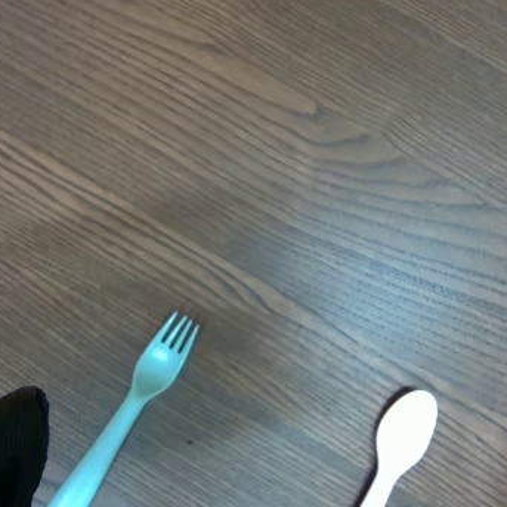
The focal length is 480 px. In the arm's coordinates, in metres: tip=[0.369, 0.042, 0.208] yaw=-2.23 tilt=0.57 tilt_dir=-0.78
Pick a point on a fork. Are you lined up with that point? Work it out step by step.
Fork: pixel (164, 354)
Going straight down, the gripper lands at: (259, 331)
Offset right in the picture ≈ -0.058 m
Offset up in the picture ≈ -0.013 m
Picture right, in the arm's axes = (cos(yaw), sin(yaw)) = (cos(-2.23), sin(-2.23)) = (-0.612, -0.790)
Picture up, in the arm's axes = (-sin(yaw), cos(yaw)) = (0.790, -0.612)
Move = offset right × picture right + offset up × picture up = -0.058 × (-0.612, -0.790) + (-0.013) × (0.790, -0.612) = (0.025, 0.054) m
Goal = tip + move = (0.369, 0.042) + (0.025, 0.054) = (0.394, 0.096) m
Distance to move = √(0.025² + 0.054²) = 0.060 m
Lined up (within 0.02 m)? 0.060 ≥ 0.02, so no
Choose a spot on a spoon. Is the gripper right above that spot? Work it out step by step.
Spoon: pixel (408, 423)
Going straight down, the gripper lands at: (259, 331)
Offset right in the picture ≈ 0.096 m
Offset up in the picture ≈ -0.057 m
Picture right, in the arm's axes = (cos(yaw), sin(yaw)) = (cos(-2.23), sin(-2.23)) = (-0.612, -0.790)
Picture up, in the arm's axes = (-sin(yaw), cos(yaw)) = (0.790, -0.612)
Move = offset right × picture right + offset up × picture up = 0.096 × (-0.612, -0.790) + (-0.057) × (0.790, -0.612) = (-0.104, -0.041) m
Goal = tip + move = (0.369, 0.042) + (-0.104, -0.041) = (0.265, 0.001) m
Distance to move = √((-0.104)² + (-0.041)²) = 0.112 m
Lined up (within 0.02 m)? 0.112 ≥ 0.02, so no
